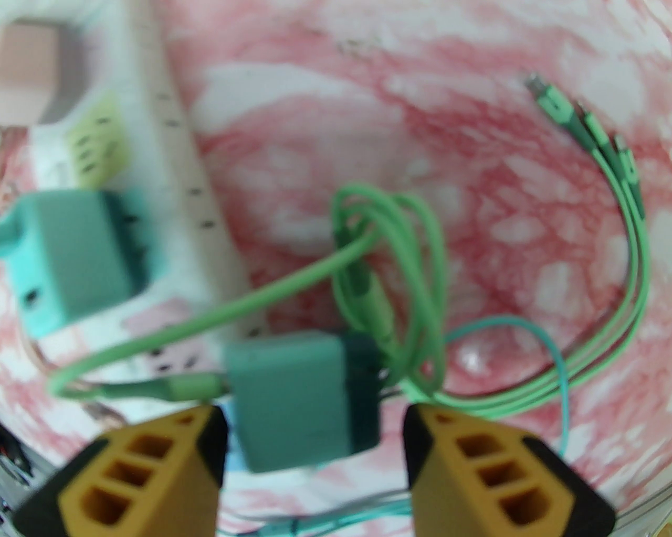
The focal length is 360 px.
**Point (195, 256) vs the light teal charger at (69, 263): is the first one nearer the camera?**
Nope

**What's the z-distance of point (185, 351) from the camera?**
Approx. 0.115m

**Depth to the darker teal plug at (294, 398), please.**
Approx. 0.084m

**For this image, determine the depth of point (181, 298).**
Approx. 0.112m

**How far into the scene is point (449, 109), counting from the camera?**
Approx. 0.113m

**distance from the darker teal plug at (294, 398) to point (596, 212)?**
Approx. 0.134m

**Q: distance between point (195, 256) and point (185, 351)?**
Approx. 0.034m

